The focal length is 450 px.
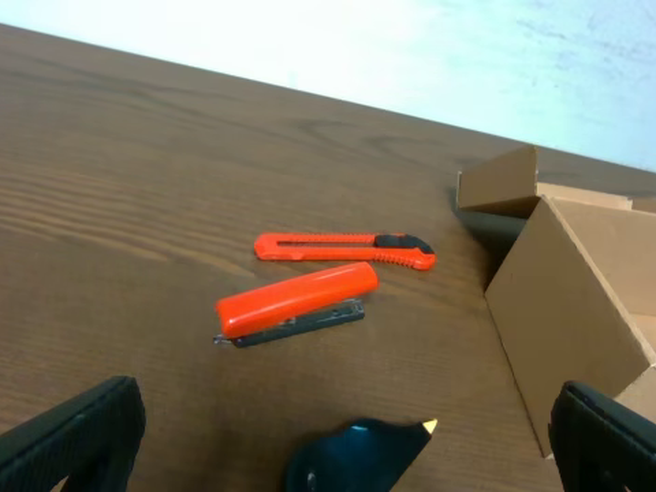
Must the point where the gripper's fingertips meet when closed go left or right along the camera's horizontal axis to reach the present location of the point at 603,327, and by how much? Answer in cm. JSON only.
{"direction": "right", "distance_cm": 14.6}

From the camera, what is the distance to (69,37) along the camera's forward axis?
56.9cm

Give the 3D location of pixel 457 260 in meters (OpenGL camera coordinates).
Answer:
(0.113, -0.013, -0.383)

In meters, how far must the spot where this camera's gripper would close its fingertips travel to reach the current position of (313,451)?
0.140

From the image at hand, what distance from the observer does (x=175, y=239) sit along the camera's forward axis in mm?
336

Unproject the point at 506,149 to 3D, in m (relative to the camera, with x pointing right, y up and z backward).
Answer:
(0.237, 0.128, -0.579)

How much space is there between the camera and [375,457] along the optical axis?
224 mm

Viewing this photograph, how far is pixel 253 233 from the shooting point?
0.358 m

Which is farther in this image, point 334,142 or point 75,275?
point 334,142

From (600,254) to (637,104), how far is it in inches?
14.67

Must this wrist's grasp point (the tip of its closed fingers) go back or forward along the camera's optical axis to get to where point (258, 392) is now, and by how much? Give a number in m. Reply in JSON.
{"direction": "forward", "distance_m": 0.161}

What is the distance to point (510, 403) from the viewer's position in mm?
282

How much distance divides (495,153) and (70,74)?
1.676ft

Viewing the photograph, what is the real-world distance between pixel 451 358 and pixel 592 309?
0.096 metres

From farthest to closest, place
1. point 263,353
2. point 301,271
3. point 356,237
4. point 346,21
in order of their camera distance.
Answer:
1. point 346,21
2. point 356,237
3. point 301,271
4. point 263,353

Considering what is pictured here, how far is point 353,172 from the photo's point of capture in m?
0.457

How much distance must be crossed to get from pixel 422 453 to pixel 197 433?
0.123m

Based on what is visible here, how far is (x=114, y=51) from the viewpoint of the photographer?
56.5cm

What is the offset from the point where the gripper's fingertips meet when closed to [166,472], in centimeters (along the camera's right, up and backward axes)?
(-8.1, -7.5, -12.1)

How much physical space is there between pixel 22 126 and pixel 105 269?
206 mm

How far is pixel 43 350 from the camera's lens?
0.825 feet

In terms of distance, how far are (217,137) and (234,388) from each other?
11.28 inches

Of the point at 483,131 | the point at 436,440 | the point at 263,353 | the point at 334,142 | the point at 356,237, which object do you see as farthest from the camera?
the point at 483,131

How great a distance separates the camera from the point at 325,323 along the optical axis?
0.974 ft

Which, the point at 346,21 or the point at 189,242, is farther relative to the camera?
the point at 346,21

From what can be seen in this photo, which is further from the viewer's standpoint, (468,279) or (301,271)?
(468,279)

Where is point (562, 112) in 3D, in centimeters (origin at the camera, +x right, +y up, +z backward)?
(31.6, 17.9, -58.2)
